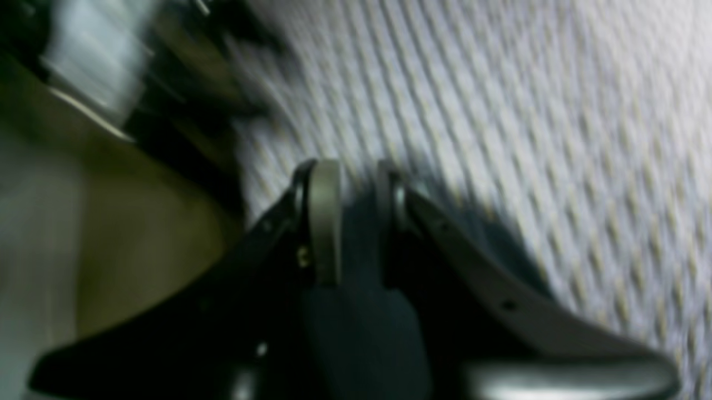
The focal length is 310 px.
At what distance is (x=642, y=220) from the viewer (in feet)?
0.689

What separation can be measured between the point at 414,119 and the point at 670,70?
20.0 centimetres

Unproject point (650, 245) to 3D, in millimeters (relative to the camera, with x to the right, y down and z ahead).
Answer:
(200, 31, 205)

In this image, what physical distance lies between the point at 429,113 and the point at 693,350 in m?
0.238

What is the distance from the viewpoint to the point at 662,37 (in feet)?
0.786

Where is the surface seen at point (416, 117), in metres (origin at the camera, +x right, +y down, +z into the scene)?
(0.051, -0.071, 0.259)

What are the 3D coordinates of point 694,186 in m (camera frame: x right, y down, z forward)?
(0.236, -0.010, 0.209)

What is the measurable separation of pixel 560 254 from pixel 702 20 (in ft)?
0.750

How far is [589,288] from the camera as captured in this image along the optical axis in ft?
0.675

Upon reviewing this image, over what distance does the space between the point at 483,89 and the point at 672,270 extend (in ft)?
0.598

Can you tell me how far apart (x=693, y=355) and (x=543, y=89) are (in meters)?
0.206

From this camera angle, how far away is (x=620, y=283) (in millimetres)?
203

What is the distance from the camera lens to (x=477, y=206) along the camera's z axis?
0.232 meters

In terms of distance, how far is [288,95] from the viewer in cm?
28.8

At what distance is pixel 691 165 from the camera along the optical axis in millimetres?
213

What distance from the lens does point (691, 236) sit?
0.664 feet

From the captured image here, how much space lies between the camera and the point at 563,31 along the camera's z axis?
25.5 centimetres

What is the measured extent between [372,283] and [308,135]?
5.54 inches
